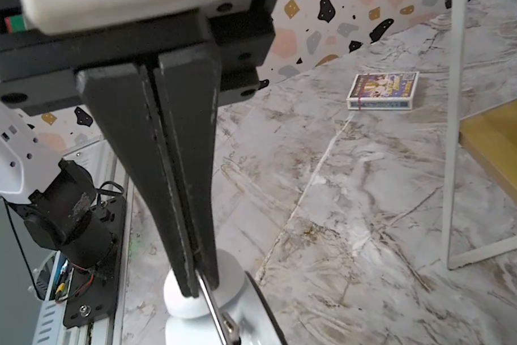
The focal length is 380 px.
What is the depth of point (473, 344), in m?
0.32
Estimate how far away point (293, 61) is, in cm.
74.3
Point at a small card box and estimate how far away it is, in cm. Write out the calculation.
Location: (381, 92)
Edge pixels: (349, 91), (414, 91)
Apparent span = 414 - 349 = 65 px
Actual span ≈ 8.8 cm
Distance from the camera = focal length * actual span / apparent span = 380 * 8.8 / 65 = 51.4 cm
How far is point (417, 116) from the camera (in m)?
0.51
